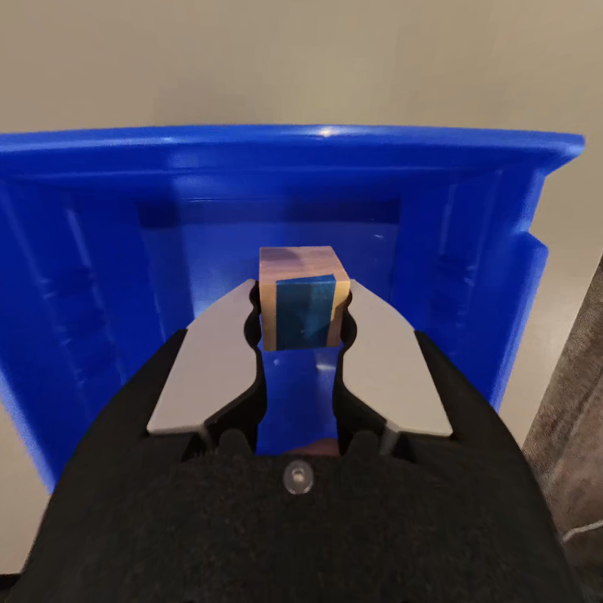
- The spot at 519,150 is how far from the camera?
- around 3.3 in
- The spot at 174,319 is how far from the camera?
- around 7.9 in
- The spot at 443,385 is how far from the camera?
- around 2.8 in
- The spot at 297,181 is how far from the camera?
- around 5.0 in
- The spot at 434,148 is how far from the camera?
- around 3.3 in
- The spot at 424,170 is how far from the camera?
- around 4.3 in
